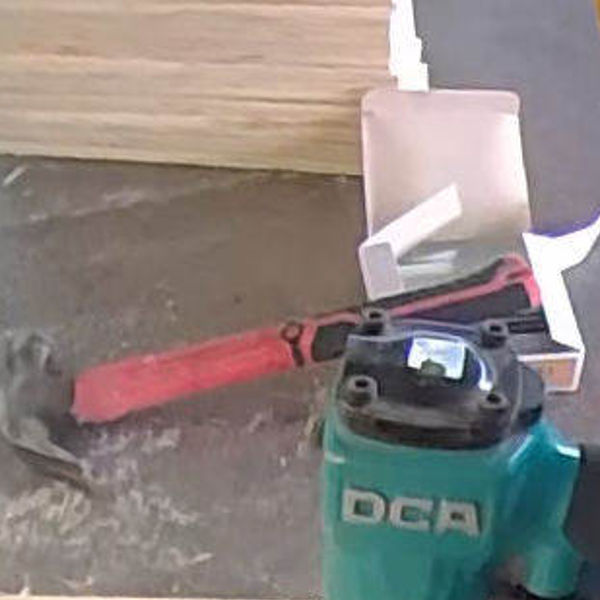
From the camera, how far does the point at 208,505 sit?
673 mm

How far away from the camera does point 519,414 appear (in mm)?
327

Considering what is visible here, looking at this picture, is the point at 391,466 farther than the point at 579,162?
No

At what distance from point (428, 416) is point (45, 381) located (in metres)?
0.459

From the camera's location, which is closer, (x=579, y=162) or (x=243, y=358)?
(x=243, y=358)

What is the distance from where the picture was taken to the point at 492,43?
1072 mm

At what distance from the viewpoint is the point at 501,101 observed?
875mm

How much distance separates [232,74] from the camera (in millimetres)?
905

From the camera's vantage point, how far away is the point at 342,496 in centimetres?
33.1

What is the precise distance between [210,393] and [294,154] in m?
0.271

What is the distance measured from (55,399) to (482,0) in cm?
61.5

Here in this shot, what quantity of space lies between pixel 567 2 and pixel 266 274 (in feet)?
1.549

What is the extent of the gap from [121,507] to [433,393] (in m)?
0.394

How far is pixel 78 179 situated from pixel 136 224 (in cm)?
8.7

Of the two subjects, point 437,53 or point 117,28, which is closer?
point 117,28

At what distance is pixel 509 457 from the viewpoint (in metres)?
0.325

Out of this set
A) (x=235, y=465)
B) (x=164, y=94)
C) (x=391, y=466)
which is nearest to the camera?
(x=391, y=466)

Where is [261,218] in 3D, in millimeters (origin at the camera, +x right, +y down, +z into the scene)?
(-29, -61, 887)

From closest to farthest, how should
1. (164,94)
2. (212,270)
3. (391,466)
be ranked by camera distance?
(391,466) < (212,270) < (164,94)

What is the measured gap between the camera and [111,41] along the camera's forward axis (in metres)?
0.908

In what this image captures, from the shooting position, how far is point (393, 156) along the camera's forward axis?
867 mm

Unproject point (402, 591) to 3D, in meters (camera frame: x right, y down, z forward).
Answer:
(0.030, 0.086, 0.348)

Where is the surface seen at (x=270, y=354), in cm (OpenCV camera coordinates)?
(-1.7, 3.2, 70.9)
